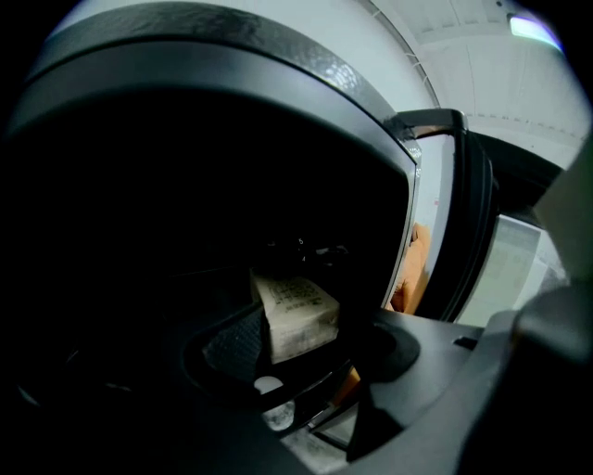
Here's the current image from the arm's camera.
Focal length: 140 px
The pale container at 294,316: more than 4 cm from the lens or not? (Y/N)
Y.

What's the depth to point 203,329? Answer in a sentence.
Point 203,329 lies at roughly 4.5 cm from the camera.

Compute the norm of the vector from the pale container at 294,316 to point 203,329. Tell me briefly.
Straight-line distance, the pale container at 294,316 to point 203,329: 5.1 cm.

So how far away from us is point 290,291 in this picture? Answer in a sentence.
The photo places point 290,291 at a depth of 10.2 cm.

